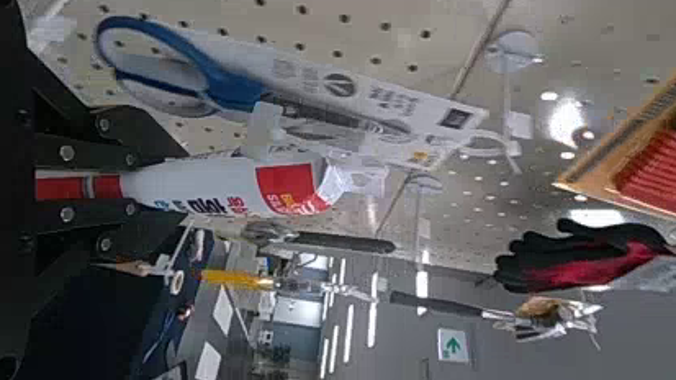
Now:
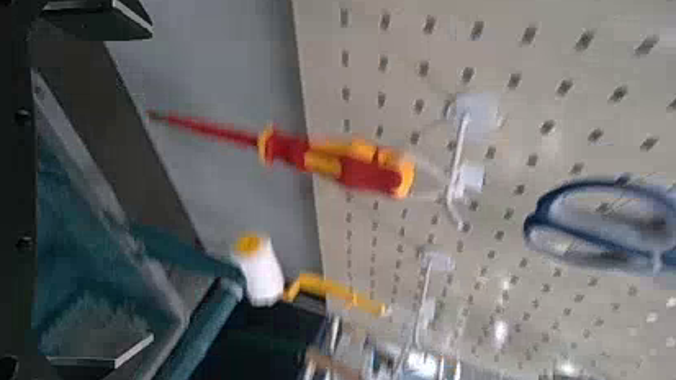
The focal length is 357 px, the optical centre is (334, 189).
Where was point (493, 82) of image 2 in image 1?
out of view
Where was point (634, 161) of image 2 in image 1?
[259, 20]
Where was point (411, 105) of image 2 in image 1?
out of view
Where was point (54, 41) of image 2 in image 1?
out of view
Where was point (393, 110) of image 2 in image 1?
out of view
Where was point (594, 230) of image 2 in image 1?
[150, 74]
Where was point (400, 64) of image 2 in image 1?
out of view
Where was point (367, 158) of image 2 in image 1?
out of view
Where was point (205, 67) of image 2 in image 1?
out of view
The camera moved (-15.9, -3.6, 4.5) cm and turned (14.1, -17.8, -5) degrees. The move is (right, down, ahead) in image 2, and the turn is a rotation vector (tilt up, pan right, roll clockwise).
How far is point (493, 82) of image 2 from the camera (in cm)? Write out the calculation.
In image 1: out of view, so can't triangulate
Estimated depth ~ 23.1 cm
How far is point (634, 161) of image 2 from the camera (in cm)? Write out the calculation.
In image 1: (259, 20)
Lens distortion: small
Corrected for the turn = (259, 20) rotated by (-14.1, 17.8, 5) degrees = (383, 119)
Disparity in x = 383 - 634 = -251 px
Pixels from centre = 383 - 334 = 49 px
Depth = (focal length * move right - pixels from centre * move ahead) / disparity = (357 * (-15.9) - 49 * 4.5) / (-251) = (-5676.3 - 220.5) / (-251) = -5896.8 / (-251) = 23.5 cm
